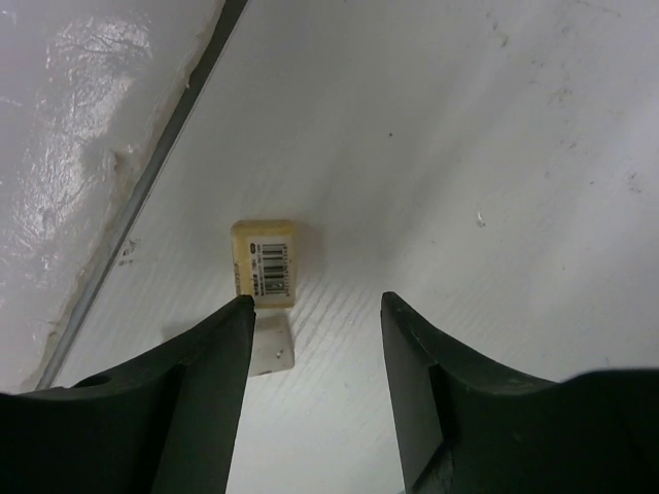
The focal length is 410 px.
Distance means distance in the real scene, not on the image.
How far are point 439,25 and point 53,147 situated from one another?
14.0cm

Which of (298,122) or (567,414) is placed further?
(298,122)

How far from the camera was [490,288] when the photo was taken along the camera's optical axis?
0.173 metres

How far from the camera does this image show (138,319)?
16.7cm

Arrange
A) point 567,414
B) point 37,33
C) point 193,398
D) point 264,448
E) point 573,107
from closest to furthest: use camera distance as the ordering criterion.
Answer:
point 567,414, point 193,398, point 37,33, point 573,107, point 264,448

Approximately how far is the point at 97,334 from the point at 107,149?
78 millimetres

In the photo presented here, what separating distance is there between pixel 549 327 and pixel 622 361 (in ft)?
0.148

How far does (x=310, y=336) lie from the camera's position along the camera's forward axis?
175 millimetres

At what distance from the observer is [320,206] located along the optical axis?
156 mm

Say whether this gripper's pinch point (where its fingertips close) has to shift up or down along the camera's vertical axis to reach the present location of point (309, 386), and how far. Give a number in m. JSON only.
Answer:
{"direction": "down", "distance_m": 0.043}

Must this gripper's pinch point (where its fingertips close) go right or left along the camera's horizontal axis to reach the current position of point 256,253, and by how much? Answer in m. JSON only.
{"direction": "left", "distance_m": 0.022}

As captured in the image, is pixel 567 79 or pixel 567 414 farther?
pixel 567 79

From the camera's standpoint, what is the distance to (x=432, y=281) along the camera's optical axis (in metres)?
0.170

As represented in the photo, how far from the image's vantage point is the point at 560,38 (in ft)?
0.462

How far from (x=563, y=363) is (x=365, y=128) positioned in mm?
144

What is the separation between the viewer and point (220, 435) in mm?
102

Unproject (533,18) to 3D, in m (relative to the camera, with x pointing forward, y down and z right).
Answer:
(0.138, -0.080, 0.069)

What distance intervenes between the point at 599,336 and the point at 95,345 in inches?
8.80

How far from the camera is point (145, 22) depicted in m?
0.129

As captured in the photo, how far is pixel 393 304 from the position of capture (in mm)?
128

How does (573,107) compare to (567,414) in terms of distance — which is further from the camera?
(573,107)

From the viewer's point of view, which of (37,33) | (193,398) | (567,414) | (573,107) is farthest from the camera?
(573,107)

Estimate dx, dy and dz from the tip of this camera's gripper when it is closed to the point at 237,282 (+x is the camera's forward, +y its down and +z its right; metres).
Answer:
(0.004, -0.007, -0.030)

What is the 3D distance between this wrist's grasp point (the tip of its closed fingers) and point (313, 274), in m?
0.019

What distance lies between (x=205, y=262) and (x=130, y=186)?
0.128 ft

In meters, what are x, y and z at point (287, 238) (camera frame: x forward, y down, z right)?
(0.149, -0.004, -0.016)

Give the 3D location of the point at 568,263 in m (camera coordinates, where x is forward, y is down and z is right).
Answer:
(0.171, 0.006, 0.101)
